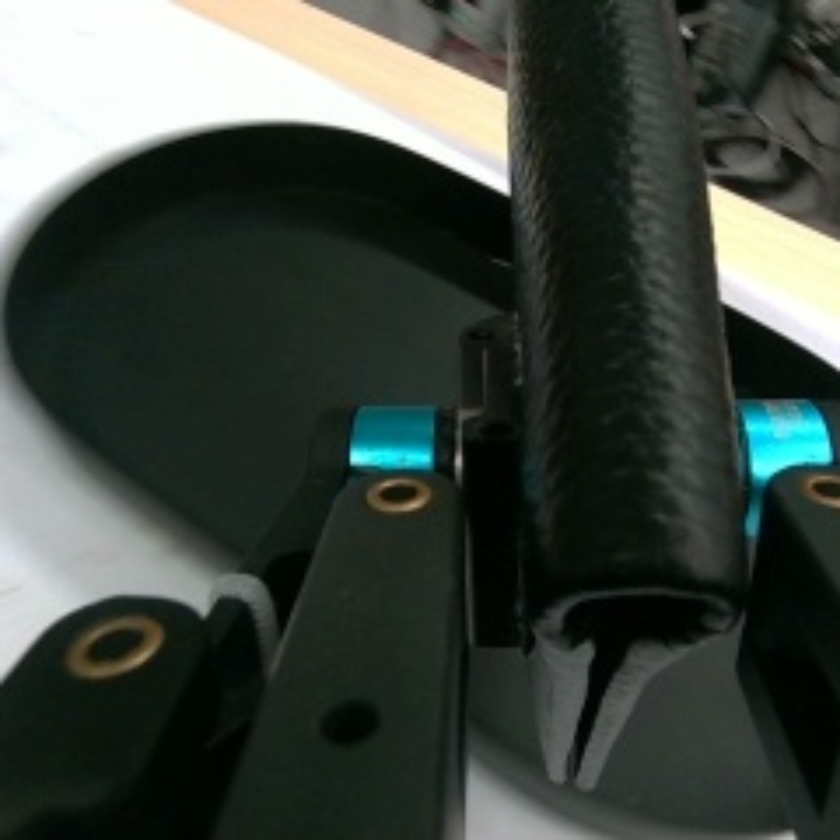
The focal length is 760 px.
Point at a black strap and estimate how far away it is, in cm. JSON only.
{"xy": [617, 295], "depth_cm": 8.1}
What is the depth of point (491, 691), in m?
0.190
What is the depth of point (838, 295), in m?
0.315
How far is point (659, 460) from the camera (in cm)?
7.4
